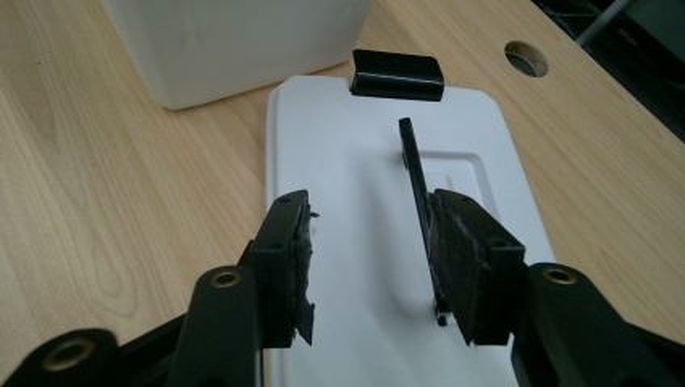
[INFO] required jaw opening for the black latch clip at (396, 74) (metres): 0.031
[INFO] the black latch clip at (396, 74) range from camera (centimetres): 23.9
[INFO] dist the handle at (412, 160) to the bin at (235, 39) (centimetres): 12.7
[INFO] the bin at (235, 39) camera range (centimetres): 20.5
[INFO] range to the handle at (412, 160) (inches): 8.4
